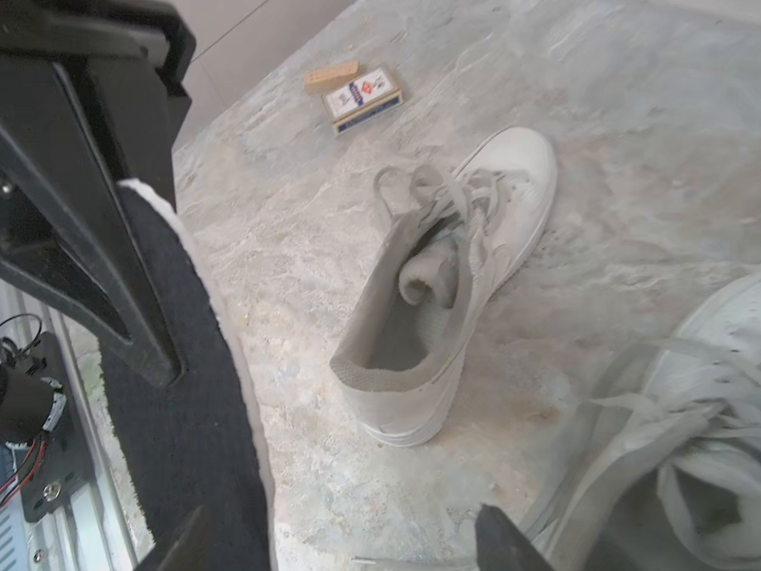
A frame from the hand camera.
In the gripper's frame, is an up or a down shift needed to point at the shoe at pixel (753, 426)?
Go down.
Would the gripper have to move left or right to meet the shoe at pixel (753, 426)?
Pretty sure it's right.
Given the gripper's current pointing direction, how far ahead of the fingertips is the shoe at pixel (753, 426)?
Approximately 66mm.
